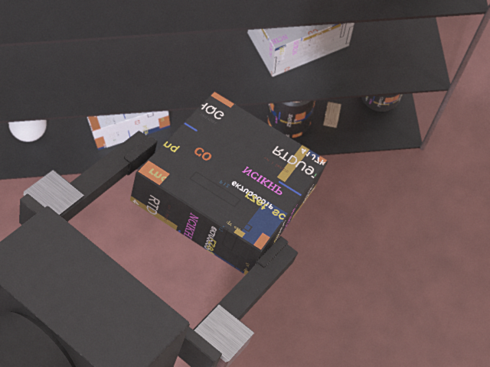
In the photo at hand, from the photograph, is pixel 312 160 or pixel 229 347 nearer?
pixel 229 347

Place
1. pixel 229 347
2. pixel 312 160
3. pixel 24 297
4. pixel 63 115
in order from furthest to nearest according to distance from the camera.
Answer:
pixel 63 115
pixel 312 160
pixel 229 347
pixel 24 297

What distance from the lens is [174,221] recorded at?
1.471ft

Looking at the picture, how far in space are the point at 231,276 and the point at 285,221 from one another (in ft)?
2.63

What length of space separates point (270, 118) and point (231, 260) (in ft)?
2.88

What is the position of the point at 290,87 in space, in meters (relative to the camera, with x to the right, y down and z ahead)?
(0.063, -0.134, 1.158)

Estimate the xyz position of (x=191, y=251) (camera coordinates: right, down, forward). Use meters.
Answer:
(-0.080, 0.102, 1.259)

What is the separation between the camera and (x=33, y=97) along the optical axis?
114.4 centimetres

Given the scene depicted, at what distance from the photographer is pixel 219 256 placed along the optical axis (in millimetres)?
448

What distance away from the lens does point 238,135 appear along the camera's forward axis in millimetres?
470

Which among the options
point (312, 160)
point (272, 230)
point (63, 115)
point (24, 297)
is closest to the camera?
point (24, 297)

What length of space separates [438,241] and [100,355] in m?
0.98

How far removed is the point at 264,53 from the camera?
45.42 inches

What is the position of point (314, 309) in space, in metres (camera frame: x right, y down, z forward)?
(0.102, 0.186, 1.227)

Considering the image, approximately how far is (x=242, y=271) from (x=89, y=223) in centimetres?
86.1

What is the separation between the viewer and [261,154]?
1.528 ft

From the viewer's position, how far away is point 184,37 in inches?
46.71

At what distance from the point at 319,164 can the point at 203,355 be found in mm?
138

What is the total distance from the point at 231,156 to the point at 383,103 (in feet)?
2.96

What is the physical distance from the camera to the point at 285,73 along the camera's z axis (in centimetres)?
116.6

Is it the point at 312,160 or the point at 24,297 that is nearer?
the point at 24,297

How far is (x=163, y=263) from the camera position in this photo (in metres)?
1.25
